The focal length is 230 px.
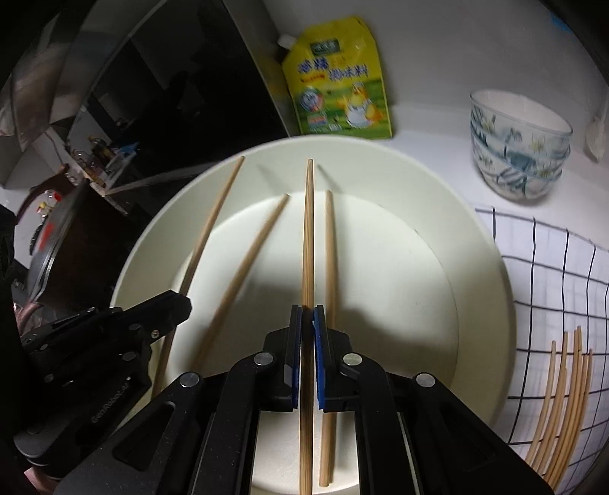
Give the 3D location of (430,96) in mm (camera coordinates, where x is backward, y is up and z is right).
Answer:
(-216, 210, 161)

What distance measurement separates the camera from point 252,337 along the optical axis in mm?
167

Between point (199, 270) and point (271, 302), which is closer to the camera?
point (271, 302)

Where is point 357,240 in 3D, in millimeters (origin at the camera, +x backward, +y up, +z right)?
(-181, 15, 41)

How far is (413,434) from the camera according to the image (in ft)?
0.168

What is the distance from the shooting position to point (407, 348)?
132 millimetres

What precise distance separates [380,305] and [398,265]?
0.032 metres

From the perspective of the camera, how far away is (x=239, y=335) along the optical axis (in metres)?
0.171

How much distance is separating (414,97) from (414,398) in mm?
324

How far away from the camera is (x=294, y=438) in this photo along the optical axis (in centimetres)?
12.1

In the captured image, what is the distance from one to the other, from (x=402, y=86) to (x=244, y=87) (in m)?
0.197

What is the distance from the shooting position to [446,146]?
238mm

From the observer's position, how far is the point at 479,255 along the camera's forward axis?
10.0 cm

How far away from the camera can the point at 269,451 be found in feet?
0.391

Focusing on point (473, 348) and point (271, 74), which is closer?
point (473, 348)

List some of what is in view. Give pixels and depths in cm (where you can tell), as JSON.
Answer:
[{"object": "basin", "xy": [491, 305], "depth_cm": 9.0}, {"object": "pouch", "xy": [339, 80], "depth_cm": 22.6}, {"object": "cloth", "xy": [552, 274]}]

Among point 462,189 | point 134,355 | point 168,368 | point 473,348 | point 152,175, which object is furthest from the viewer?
point 152,175

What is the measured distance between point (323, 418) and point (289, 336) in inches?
2.83
